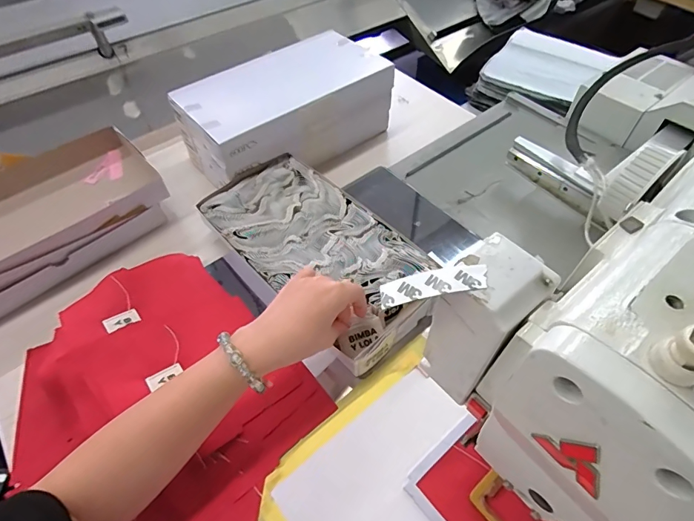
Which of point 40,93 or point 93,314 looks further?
point 40,93

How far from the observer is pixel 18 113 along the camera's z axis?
87.0 centimetres

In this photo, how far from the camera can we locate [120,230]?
1.842 feet

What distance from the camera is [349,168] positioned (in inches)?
26.74

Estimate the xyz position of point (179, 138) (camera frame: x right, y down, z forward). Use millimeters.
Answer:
(-291, -213, 720)

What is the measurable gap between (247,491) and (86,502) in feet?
0.421

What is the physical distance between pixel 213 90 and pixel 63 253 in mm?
304

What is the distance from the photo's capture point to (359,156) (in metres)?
0.702

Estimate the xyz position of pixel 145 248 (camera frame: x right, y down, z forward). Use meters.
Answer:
(-0.280, -0.017, 0.575)

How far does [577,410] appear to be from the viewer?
0.635 feet

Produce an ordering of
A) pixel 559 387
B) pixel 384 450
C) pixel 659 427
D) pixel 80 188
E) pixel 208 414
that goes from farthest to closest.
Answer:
pixel 80 188 → pixel 384 450 → pixel 208 414 → pixel 559 387 → pixel 659 427

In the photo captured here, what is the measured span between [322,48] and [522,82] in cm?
46.9

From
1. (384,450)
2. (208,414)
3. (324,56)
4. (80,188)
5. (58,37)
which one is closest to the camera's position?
(208,414)

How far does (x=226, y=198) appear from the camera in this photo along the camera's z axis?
0.563 meters

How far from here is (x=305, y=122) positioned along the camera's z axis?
0.599 m

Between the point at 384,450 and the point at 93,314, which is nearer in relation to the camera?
the point at 384,450

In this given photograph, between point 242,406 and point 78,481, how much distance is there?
145 millimetres

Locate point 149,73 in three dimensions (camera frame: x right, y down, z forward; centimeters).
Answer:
(-47.0, -44.4, 98.3)

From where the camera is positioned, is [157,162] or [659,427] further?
[157,162]

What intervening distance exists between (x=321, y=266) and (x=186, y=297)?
0.164 metres

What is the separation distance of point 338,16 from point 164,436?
62.34 inches

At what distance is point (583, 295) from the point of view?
217 mm

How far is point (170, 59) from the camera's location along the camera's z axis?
1.002 m
